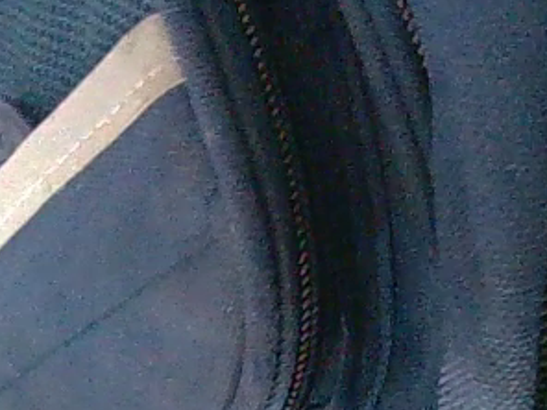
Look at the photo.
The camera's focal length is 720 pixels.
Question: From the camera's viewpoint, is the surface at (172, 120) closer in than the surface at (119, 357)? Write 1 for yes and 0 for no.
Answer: 1

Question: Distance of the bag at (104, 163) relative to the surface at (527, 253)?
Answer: 72 millimeters.

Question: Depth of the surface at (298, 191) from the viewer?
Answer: 104 millimeters.

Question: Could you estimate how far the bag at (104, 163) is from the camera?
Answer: 123 millimeters.

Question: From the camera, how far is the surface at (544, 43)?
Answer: 76 millimeters.

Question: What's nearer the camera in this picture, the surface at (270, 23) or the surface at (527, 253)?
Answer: The surface at (527, 253).

